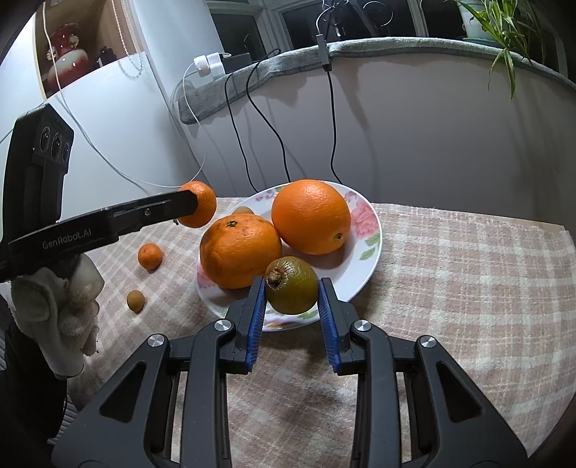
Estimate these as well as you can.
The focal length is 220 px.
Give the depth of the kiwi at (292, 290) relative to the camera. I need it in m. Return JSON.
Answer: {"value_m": 0.107}
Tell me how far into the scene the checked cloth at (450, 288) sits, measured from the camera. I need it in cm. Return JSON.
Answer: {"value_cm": 14.3}
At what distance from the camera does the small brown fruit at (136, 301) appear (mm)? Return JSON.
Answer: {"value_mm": 216}
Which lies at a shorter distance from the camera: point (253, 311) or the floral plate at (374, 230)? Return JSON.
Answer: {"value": "point (253, 311)"}
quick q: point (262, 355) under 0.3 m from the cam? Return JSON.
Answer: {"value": true}
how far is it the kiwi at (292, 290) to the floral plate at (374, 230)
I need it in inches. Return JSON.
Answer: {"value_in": 4.0}
